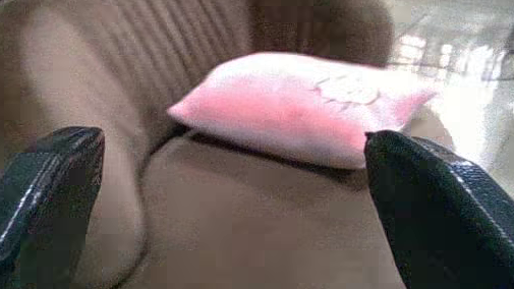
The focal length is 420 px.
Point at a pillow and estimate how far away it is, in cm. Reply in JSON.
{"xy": [291, 106], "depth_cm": 62.1}
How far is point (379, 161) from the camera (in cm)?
9.7
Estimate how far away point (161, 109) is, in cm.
78.9
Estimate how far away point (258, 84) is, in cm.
68.2
